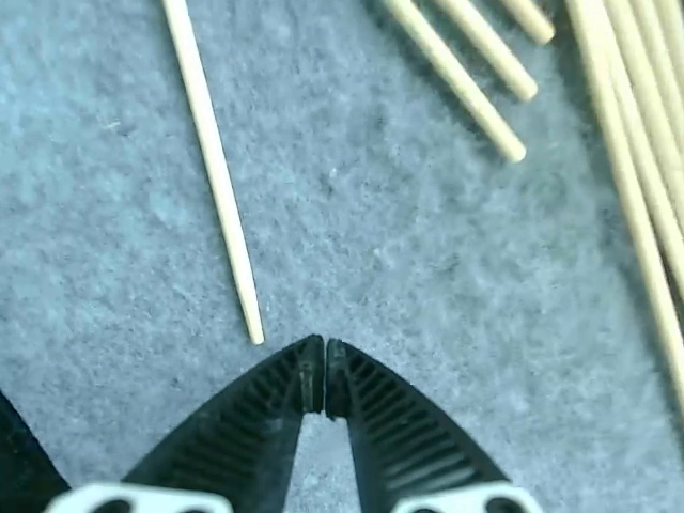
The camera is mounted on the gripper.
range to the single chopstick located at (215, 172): 14 cm
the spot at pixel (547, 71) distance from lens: 14 cm
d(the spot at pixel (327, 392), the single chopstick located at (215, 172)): 7 cm
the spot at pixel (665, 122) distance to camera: 14 cm
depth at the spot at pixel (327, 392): 12 cm
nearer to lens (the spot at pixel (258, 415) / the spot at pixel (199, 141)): the spot at pixel (258, 415)
